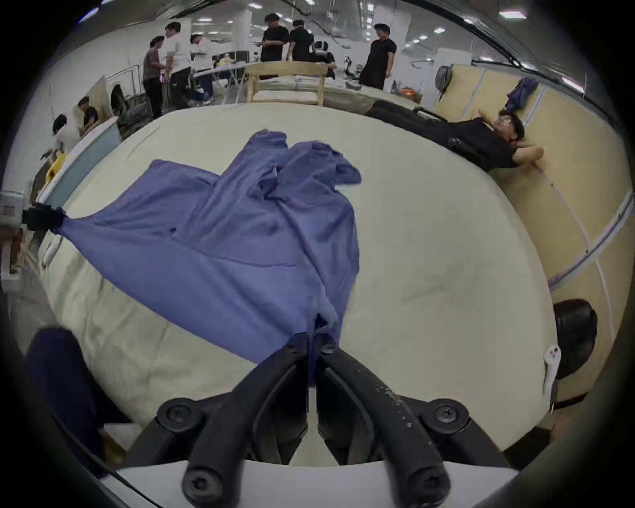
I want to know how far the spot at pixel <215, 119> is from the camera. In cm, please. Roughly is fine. It's roughly 56 cm from the lens.
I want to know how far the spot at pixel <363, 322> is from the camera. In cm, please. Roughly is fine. Around 22 cm.
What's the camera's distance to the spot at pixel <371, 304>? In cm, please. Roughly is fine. 24 cm from the camera.
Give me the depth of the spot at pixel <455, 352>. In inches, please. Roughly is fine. Maybe 8 in.
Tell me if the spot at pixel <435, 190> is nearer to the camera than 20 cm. no
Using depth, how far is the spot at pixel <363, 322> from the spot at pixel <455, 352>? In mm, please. It comes to 163 mm.
